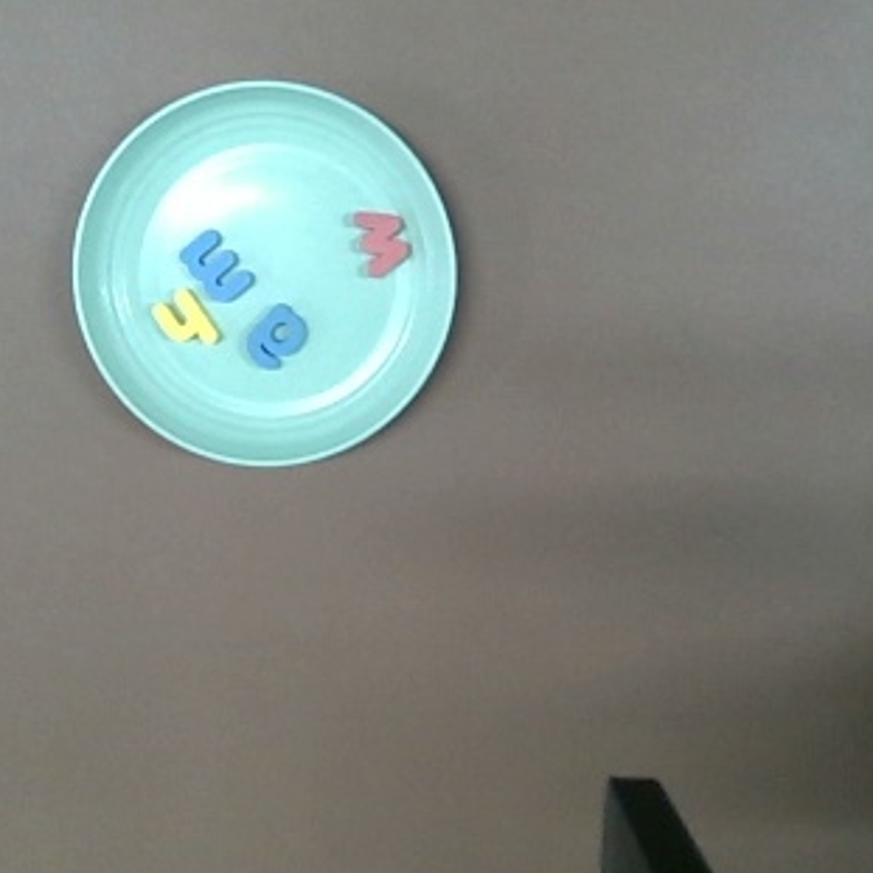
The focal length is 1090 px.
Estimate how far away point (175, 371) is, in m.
0.589
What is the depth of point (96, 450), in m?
0.606
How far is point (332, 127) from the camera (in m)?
0.560
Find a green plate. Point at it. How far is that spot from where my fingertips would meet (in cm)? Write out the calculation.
Where the fingertips would meet: pixel (285, 830), depth: about 16.4 cm
Green plate: pixel (262, 152), depth: about 56.9 cm
Forward = object depth - fingertip depth = 56.9 - 16.4 = 40.5 cm
Right of the fingertips: about -3.8 cm
Down from the fingertips: about -20.1 cm
Distance = sqrt(forward^2 + right^2 + down^2) = sqrt(40.5^2 + (-3.8)^2 + (-20.1)^2) = 45.4 cm
